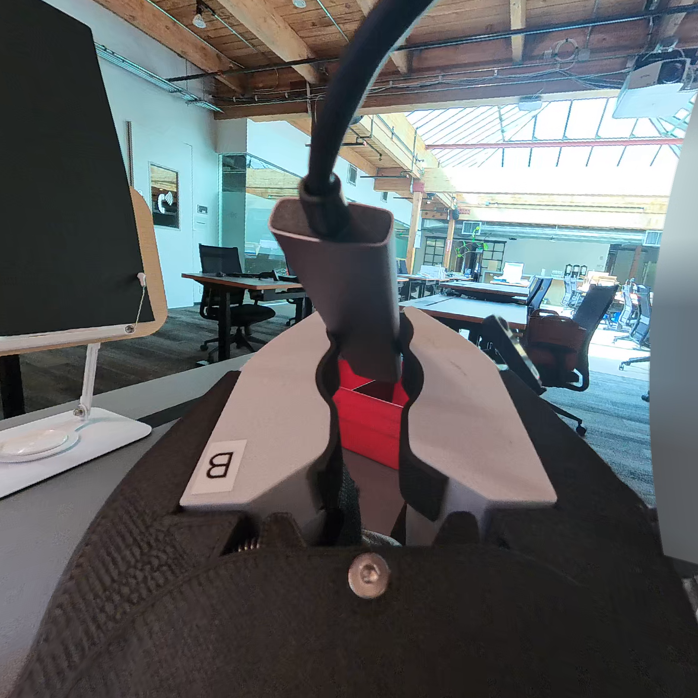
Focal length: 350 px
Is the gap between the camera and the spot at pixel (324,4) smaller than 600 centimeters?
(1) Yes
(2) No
1
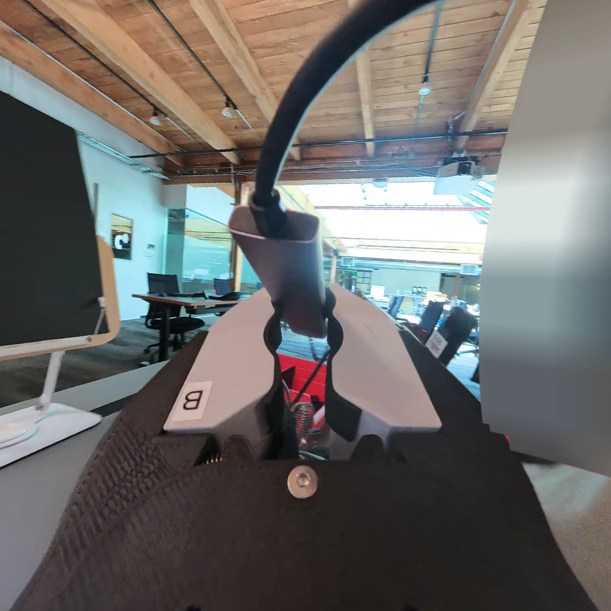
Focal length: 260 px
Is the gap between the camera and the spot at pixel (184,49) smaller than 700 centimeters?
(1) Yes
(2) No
1
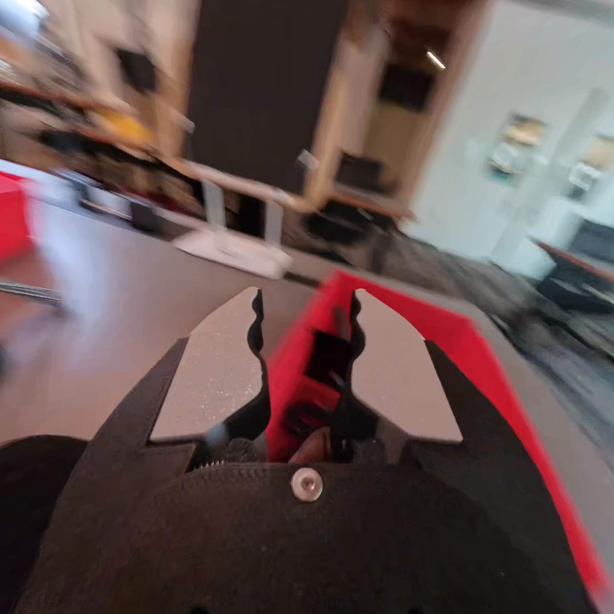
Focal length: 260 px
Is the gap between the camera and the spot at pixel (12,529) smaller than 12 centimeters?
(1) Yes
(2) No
2
